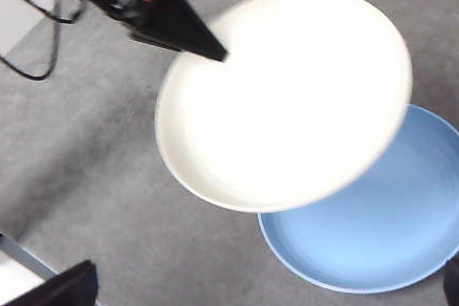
(1) How long is a straight line from the fingertips to the blue plate located at (389,216)? (Unit: centimetres)
Solution: 32.3 centimetres
(2) To center the gripper on the white plate located at (284,94), go left or right?
Solution: Right
(3) Does the TCP fall short of the white plate located at (284,94) after 12 centimetres along its heading? True or false?
Solution: True
